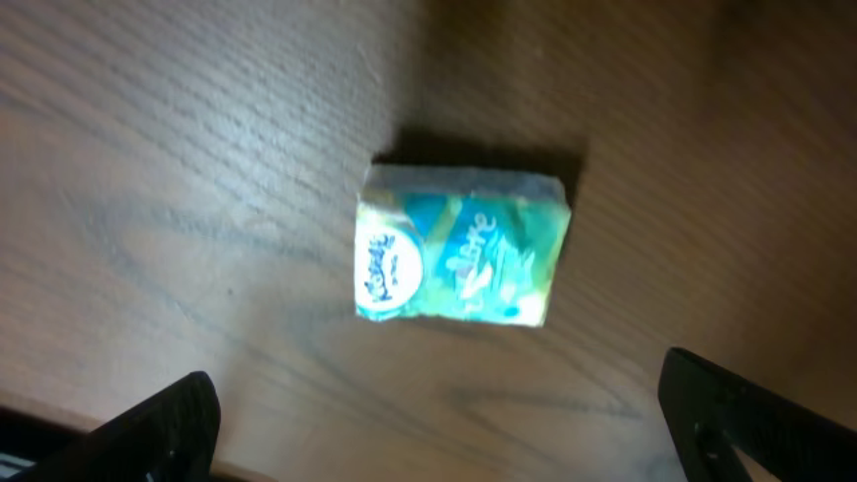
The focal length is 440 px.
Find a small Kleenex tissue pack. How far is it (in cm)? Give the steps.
Position in the image: (462, 226)
Opposite edges: (355, 241), (558, 249)
Size in pixels = √((558 - 355)² + (249 - 241)²) = 203 px
Real size ≈ 6.8 cm
Distance = focal length · real size / size in pixels = 440 · 6.8 / 203 = 14.7 cm
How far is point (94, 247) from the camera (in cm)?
18.4
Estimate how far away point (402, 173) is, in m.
0.152
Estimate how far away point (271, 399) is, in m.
0.240
